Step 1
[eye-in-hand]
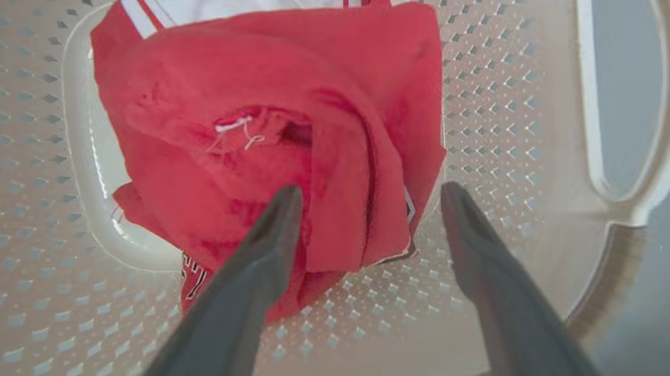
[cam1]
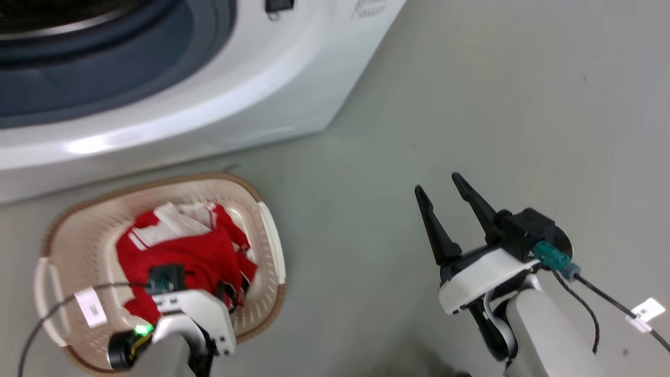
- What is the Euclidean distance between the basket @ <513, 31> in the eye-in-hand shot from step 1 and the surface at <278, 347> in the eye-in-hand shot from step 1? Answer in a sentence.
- The estimated distance from the surface at <278, 347> in the eye-in-hand shot from step 1 to the basket @ <513, 31> in the eye-in-hand shot from step 1 is 20.5 centimetres.
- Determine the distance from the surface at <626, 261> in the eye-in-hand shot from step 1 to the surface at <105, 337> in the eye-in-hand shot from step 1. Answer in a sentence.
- The actual distance between the surface at <626, 261> in the eye-in-hand shot from step 1 and the surface at <105, 337> in the eye-in-hand shot from step 1 is close to 24.5 centimetres.
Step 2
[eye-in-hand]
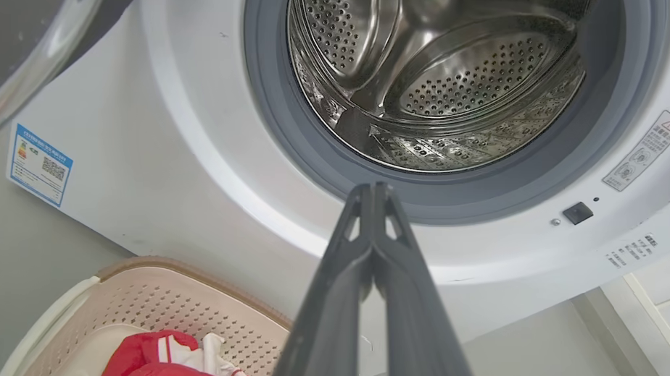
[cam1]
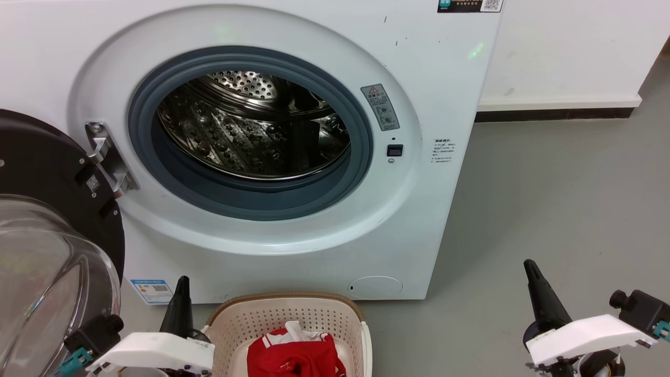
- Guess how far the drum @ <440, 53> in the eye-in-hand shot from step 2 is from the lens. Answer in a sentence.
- Along the camera's viewing axis, the drum @ <440, 53> in the eye-in-hand shot from step 2 is 64.0 centimetres out.
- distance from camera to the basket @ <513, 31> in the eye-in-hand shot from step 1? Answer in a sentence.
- Measured from the camera, the basket @ <513, 31> in the eye-in-hand shot from step 1 is 17.7 centimetres away.
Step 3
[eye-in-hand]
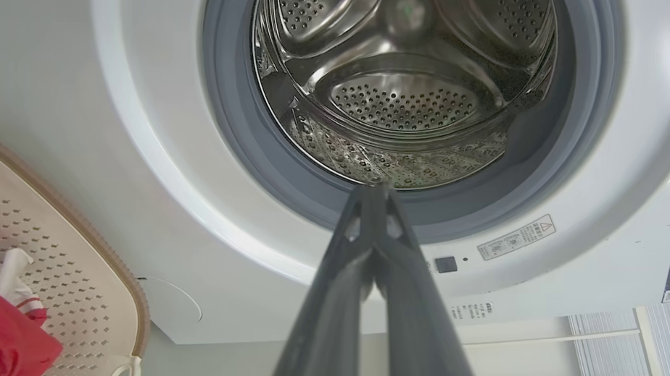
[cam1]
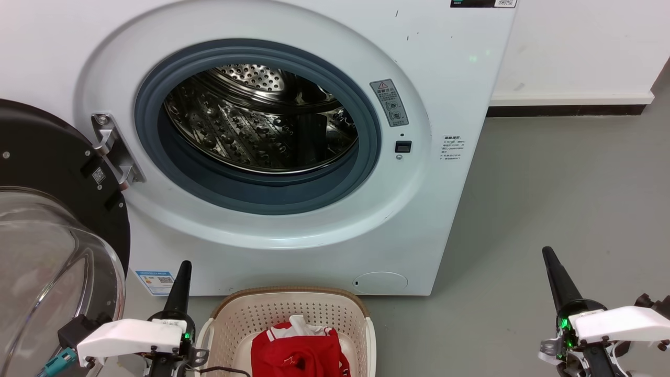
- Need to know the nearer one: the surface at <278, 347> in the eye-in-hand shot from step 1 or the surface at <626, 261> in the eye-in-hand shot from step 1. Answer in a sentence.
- Weighing the surface at <278, 347> in the eye-in-hand shot from step 1 against the surface at <626, 261> in the eye-in-hand shot from step 1 for camera distance, the nearer is the surface at <626, 261> in the eye-in-hand shot from step 1.
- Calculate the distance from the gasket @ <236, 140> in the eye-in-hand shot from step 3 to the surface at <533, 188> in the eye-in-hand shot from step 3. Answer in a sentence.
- Measured point to point, the gasket @ <236, 140> in the eye-in-hand shot from step 3 and the surface at <533, 188> in the eye-in-hand shot from step 3 are 28.8 centimetres apart.
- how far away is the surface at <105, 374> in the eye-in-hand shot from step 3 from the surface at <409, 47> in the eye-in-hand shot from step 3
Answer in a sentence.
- From the surface at <409, 47> in the eye-in-hand shot from step 3 to the surface at <105, 374> in the eye-in-hand shot from step 3 it is 63.1 centimetres.
